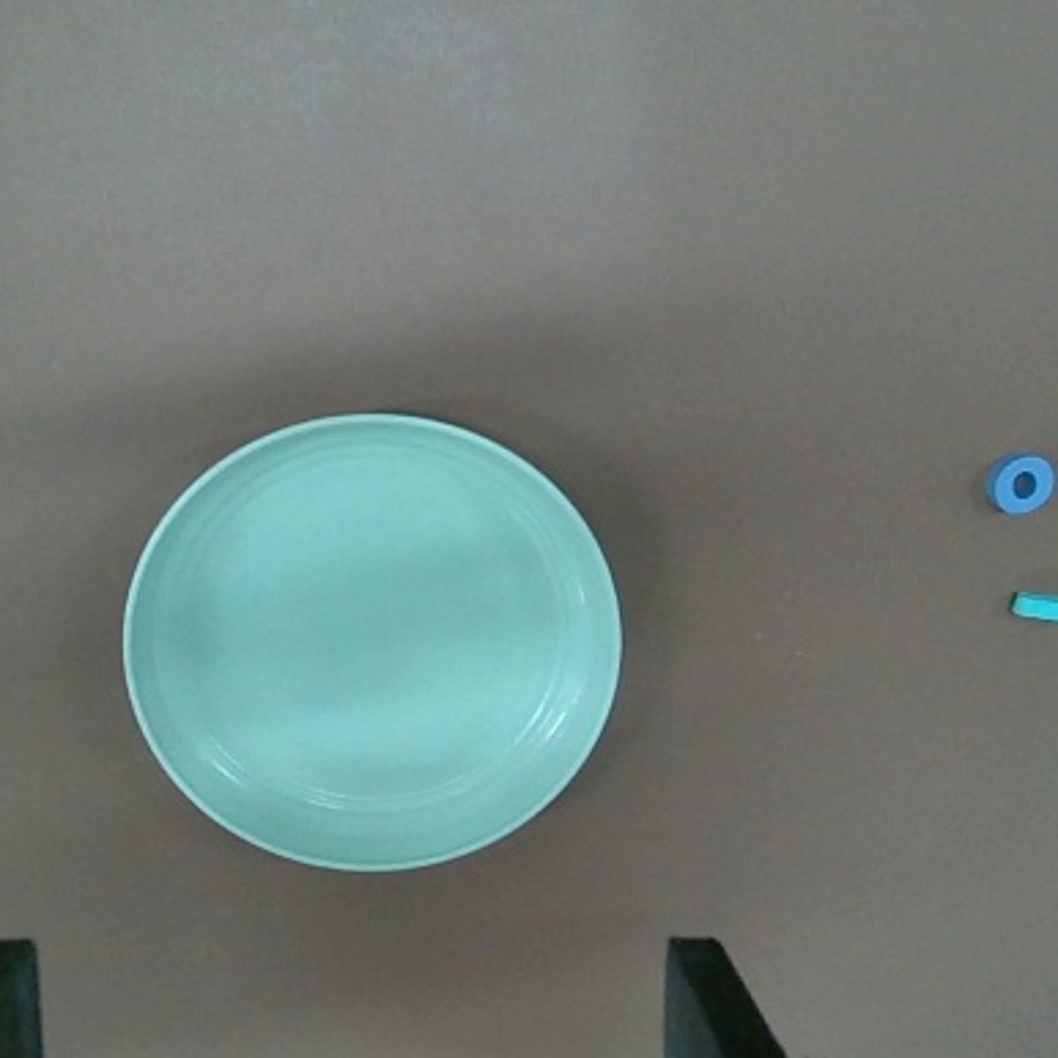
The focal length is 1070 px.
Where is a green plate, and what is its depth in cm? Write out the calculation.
Location: (374, 623)
Opposite edges: (124, 642), (620, 642)
Size in the image = 620 - 124 = 496 px
Physical size ≈ 19.7 cm
Distance from the camera = focal length × physical size / size in the image = 1070 × 19.7 / 496 = 42.5 cm
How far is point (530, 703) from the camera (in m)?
0.452
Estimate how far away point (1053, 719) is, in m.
0.477
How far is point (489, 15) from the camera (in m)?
0.377
